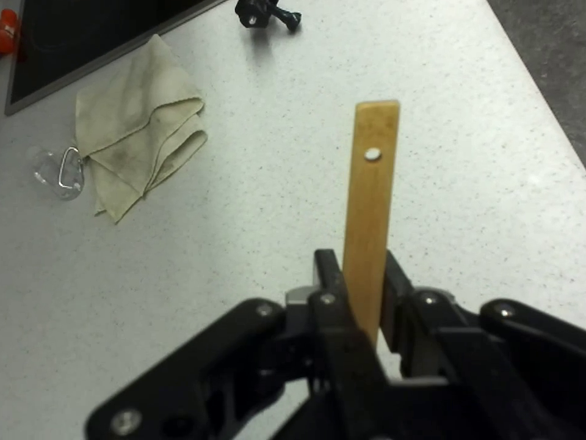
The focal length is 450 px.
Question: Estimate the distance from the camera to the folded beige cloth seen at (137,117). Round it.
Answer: The z-distance from the camera to the folded beige cloth seen at (137,117) is 0.46m.

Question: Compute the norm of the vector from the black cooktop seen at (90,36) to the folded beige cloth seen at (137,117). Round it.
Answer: The distance from the black cooktop seen at (90,36) to the folded beige cloth seen at (137,117) is 0.21m.

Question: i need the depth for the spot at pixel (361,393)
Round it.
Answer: The photo places the spot at pixel (361,393) at a depth of 0.08m.

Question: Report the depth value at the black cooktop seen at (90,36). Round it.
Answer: The black cooktop seen at (90,36) is at a depth of 0.58m.

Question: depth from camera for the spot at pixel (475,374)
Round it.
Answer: From where the picture was taken, the spot at pixel (475,374) is about 0.09m away.

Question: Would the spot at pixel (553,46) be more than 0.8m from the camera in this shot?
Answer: yes

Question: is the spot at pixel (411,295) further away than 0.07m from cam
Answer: yes

